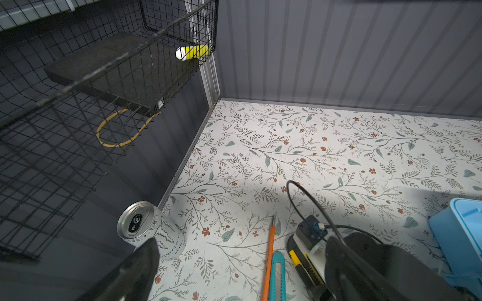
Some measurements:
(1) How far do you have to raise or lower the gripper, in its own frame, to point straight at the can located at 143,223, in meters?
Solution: Down: 0.12 m.
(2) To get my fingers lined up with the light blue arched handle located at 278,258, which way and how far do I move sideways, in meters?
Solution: Right: 0.07 m.
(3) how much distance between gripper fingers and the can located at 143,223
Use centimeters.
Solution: 22 cm.
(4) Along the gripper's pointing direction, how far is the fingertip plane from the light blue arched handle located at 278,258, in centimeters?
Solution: 14 cm.
